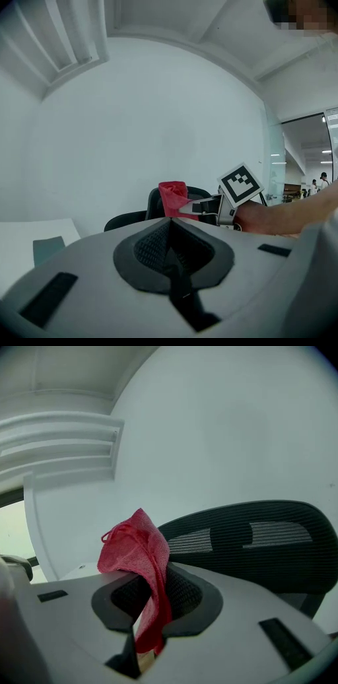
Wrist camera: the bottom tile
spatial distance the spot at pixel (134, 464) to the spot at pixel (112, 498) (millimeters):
564
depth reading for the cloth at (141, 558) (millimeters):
94
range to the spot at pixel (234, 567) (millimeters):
137
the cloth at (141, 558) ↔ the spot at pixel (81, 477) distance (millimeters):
1289
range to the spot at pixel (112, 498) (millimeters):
1076
